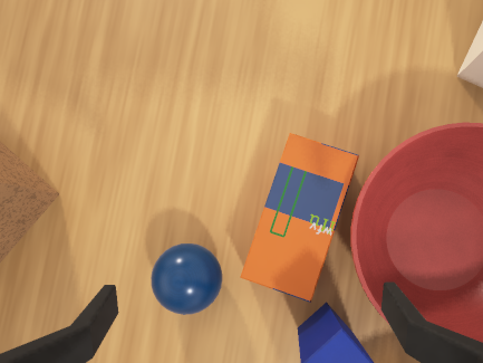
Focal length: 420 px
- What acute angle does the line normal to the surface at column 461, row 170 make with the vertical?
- 49 degrees
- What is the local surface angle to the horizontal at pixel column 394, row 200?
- 42 degrees
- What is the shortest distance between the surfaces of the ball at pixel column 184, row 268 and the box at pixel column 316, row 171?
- 13 mm
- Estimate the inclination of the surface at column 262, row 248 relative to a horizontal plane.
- 0 degrees
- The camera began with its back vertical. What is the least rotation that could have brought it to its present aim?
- 80 degrees
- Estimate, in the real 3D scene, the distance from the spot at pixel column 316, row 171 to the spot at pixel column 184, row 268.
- 93 mm
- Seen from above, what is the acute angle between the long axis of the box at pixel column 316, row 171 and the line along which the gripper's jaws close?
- 71 degrees
